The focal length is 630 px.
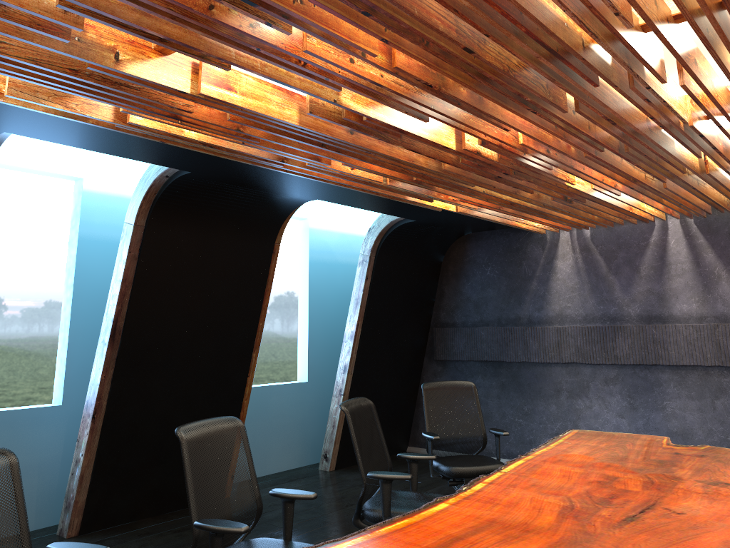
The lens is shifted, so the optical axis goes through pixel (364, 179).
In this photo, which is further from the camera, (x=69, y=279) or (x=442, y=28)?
(x=69, y=279)

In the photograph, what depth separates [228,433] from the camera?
142 inches

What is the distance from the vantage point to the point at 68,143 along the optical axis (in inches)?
176

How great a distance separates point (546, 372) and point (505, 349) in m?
0.61

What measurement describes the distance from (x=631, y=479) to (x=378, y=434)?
5.80 feet

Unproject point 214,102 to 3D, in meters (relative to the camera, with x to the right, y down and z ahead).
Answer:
(-0.81, -0.42, 3.39)

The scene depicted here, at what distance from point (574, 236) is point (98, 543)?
6122 mm

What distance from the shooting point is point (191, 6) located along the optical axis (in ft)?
7.87

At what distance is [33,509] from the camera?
564cm

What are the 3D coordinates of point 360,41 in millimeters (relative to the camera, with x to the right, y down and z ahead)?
(-20, -604, 2731)

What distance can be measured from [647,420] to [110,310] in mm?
5912

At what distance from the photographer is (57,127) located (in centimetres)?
412

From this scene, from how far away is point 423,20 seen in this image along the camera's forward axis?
2513mm

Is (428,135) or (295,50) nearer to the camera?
(295,50)

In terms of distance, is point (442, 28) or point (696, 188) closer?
point (442, 28)

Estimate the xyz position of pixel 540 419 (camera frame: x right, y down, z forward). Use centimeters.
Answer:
(221, 303, 791)

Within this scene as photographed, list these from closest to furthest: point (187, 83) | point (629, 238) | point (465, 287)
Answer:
1. point (187, 83)
2. point (629, 238)
3. point (465, 287)

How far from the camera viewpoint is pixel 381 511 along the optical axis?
405 cm

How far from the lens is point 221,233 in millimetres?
6226

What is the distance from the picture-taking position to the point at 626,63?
2.93 meters

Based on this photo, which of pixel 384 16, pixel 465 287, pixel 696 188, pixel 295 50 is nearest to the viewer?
pixel 384 16

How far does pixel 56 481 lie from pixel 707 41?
20.8 ft

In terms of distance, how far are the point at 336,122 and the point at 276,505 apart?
4.53m
